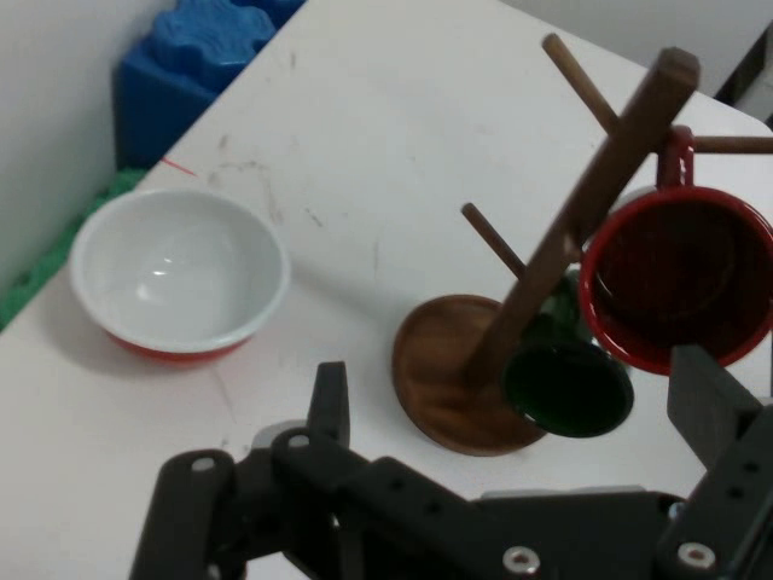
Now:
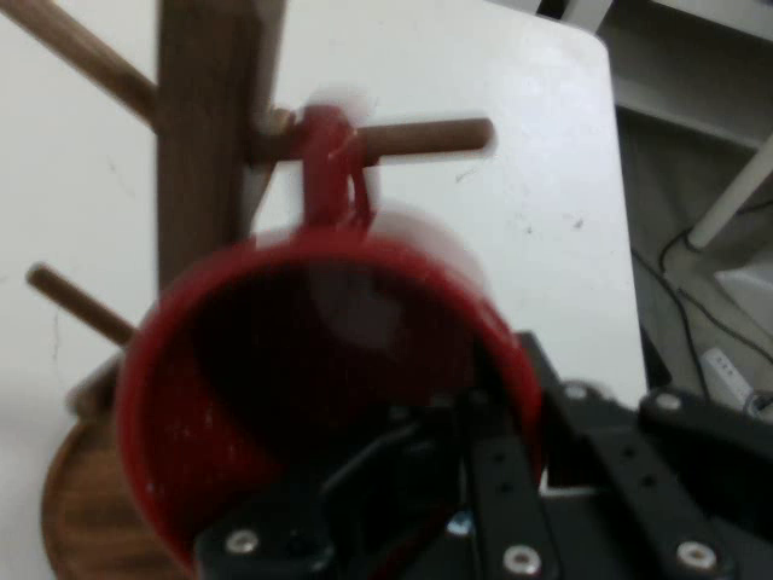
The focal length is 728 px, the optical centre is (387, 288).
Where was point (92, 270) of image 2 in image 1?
[397, 219]
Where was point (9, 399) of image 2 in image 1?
[348, 284]
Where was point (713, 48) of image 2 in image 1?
out of view
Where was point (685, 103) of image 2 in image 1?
out of view
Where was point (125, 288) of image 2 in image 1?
[416, 234]
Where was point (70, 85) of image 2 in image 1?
[386, 98]
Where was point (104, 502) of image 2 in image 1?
[410, 352]
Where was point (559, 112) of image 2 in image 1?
[731, 177]
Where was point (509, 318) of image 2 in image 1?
hidden
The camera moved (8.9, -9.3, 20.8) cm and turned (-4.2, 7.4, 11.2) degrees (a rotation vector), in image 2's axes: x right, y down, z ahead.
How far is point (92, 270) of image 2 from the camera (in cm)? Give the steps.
In image 1: (397, 219)
Lens distortion: small
Corrected for the turn = (397, 219) rotated by (4.2, -7.4, -11.2) degrees = (284, 173)
Disparity in x = 284 - 92 = 192 px
Pixels from centre = 284 - 387 = -103 px
Depth = (focal length * move right - pixels from centre * move ahead) / disparity = (728 * 8.9 - (-103) * 20.8) / 192 = (6479.2 - (-2142.4)) / 192 = 8621.6 / 192 = 44.9 cm
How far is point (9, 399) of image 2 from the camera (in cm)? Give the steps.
In image 1: (348, 284)
Lens distortion: small
Corrected for the turn = (348, 284) rotated by (4.2, -7.4, -11.2) degrees = (248, 247)
Disparity in x = 248 - 9 = 239 px
Pixels from centre = 248 - 387 = -139 px
Depth = (focal length * move right - pixels from centre * move ahead) / disparity = (728 * 8.9 - (-139) * 20.8) / 239 = (6479.2 - (-2891.2)) / 239 = 9370.4 / 239 = 39.2 cm
